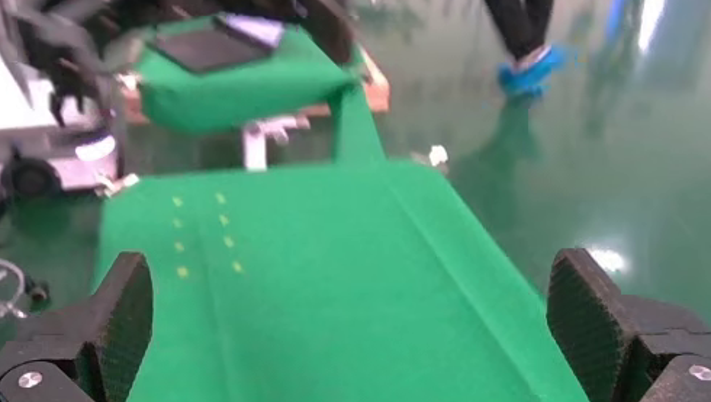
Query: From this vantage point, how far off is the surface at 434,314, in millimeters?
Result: ~738mm.
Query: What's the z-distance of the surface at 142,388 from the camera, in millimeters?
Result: ~622mm.
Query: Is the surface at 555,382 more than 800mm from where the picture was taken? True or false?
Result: False.
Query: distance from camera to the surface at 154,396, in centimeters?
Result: ~61.3cm.
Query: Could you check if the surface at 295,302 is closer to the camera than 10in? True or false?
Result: False.
